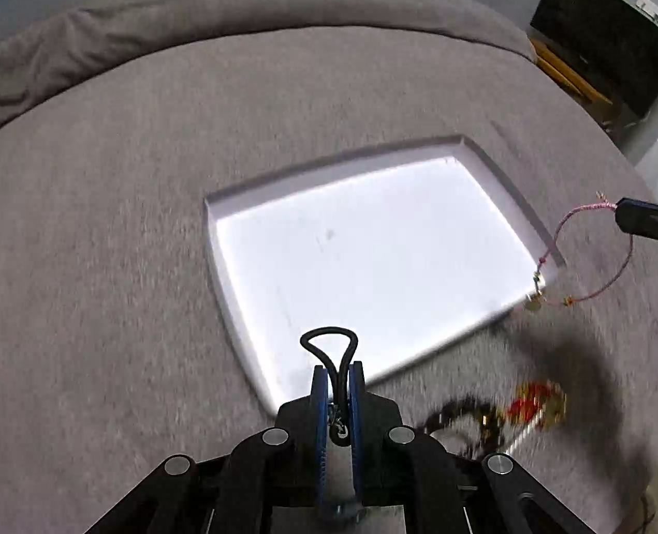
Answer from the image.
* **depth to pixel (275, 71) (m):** 0.416
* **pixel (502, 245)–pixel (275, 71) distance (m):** 0.397
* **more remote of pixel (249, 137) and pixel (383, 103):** pixel (383, 103)
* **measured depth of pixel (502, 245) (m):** 0.288
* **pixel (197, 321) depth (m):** 0.234
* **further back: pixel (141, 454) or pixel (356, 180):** pixel (356, 180)
